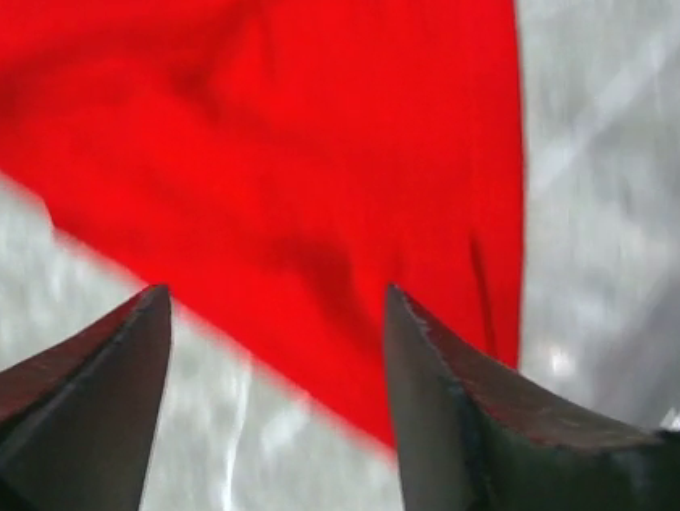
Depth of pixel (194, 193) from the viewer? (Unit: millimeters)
around 336 mm
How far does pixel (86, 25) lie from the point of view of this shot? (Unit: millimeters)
around 323 mm
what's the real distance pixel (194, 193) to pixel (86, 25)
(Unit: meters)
around 0.106 m
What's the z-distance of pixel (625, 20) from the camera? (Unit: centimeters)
around 27.1 cm
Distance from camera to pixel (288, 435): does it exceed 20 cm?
yes
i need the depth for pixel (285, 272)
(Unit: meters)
around 0.334 m
